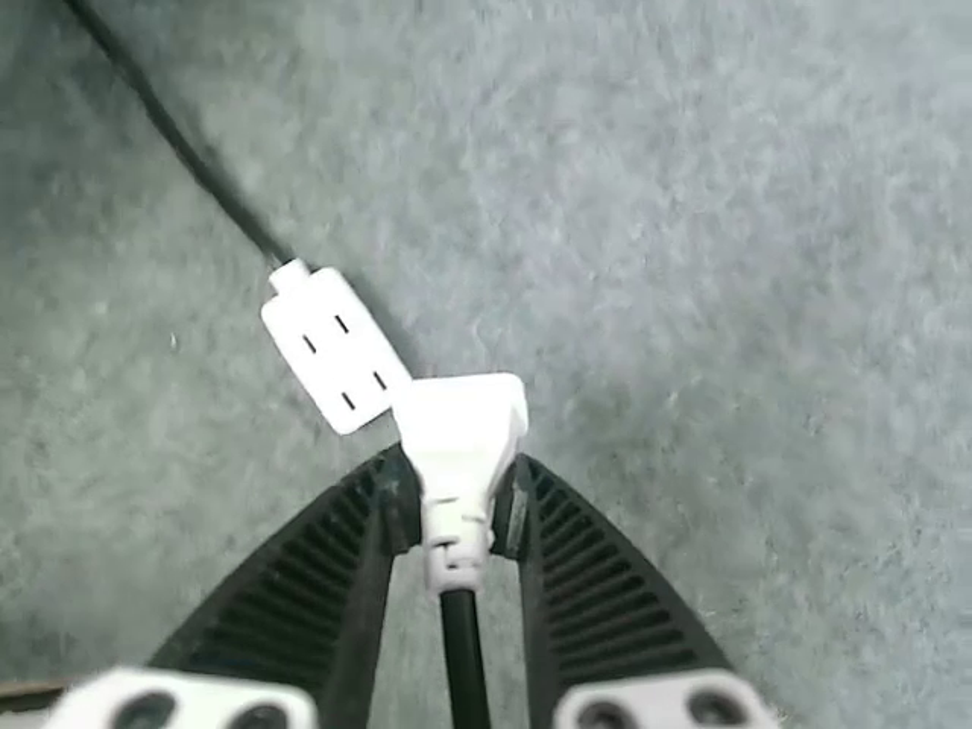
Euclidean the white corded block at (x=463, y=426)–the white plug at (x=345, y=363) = 106 mm
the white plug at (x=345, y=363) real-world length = 57 mm
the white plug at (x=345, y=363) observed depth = 218 mm
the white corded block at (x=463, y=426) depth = 122 mm
